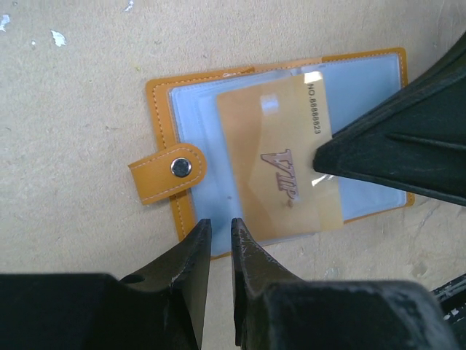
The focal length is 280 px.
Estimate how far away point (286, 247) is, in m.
0.179
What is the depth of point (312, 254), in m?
0.185
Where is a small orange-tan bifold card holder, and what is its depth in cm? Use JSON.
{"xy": [240, 131], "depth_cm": 14.8}
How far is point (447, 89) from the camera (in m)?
0.117
